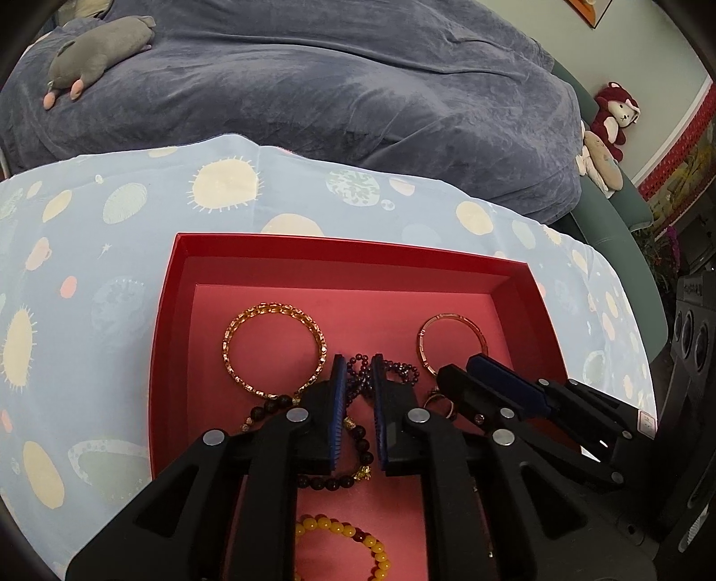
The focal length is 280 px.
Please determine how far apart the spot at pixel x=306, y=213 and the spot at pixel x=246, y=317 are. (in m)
0.10 m

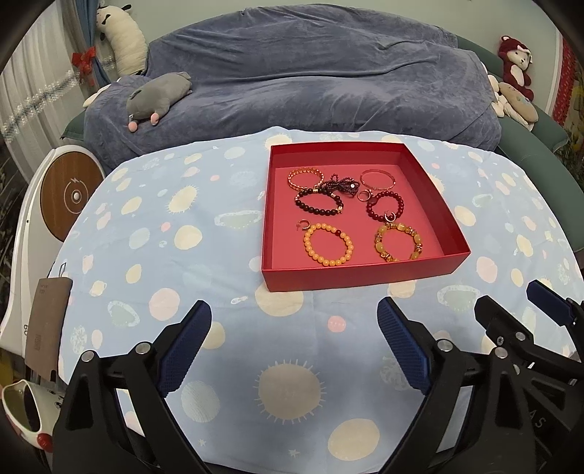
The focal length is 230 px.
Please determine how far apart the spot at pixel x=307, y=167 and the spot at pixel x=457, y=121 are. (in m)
0.94 m

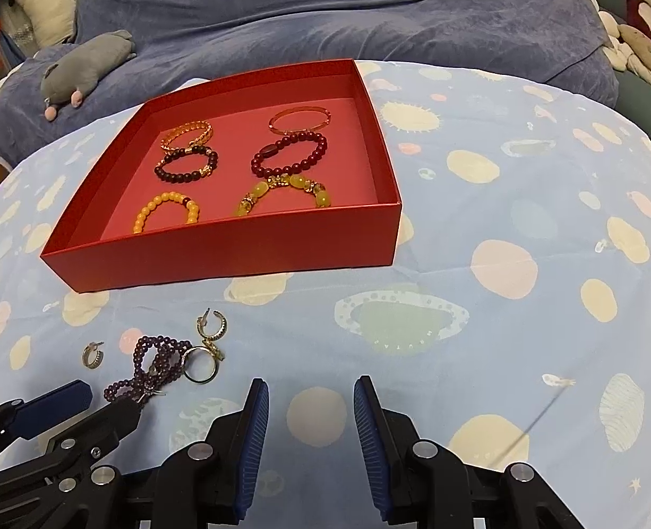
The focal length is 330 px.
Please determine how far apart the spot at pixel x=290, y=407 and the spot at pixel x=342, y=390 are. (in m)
0.03 m

